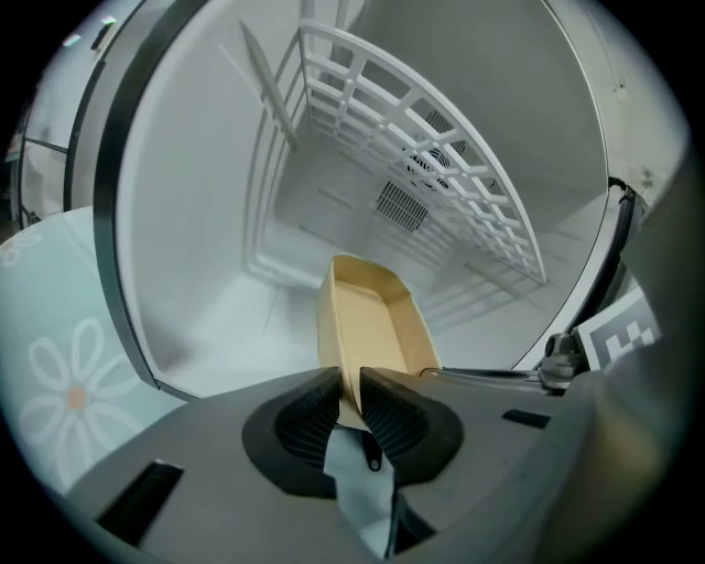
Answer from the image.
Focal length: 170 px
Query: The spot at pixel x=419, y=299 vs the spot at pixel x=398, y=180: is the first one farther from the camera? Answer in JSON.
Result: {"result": true}
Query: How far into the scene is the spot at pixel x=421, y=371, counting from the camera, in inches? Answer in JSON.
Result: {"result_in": 5.9}
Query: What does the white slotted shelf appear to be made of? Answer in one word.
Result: Plastic
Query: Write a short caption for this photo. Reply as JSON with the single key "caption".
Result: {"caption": "A gripper holds a beige tray inside a white compartment with a grid rack"}
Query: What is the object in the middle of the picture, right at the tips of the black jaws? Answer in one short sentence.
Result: It is a shallow beige tray with raised sides.
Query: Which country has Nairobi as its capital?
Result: Kenya
